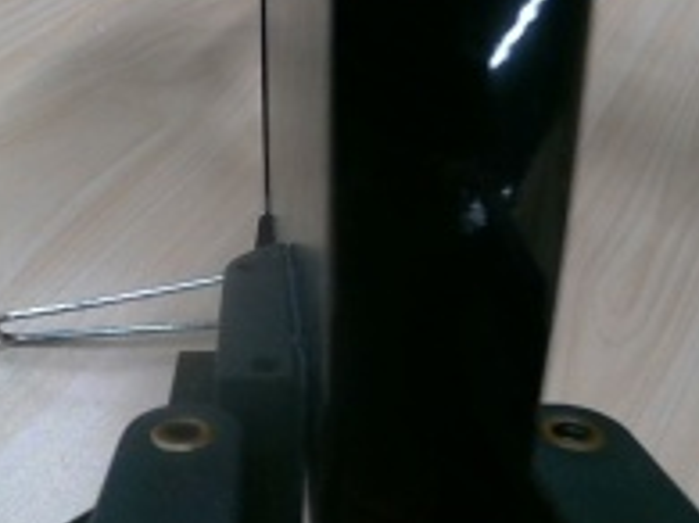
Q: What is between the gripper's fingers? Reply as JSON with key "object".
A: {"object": "glossy black object with a grey side"}
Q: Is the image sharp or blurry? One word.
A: Blurry
Q: Which is the closer of the two, the spot at x=116, y=338 or the spot at x=593, y=266? Tell me briefly.
A: The spot at x=116, y=338, by the look of it.
Q: Say which is nearer to the lens: the spot at x=654, y=317 or the spot at x=34, y=445. Tell me briefly.
A: That's the spot at x=34, y=445.
Q: Which would the camera see as farther away: the spot at x=639, y=62 or the spot located at x=431, y=191? Tell me briefly.
A: The spot at x=639, y=62 is the more distant one.
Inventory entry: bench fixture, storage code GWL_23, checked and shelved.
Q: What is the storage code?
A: GWL_23
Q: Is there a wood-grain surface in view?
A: Yes, a pale one.
Q: Please report the distance between the lens and the spot at x=661, y=456. Give it in millimetres. Roughly is fine. Tell me briefly.
A: That's 236 mm.
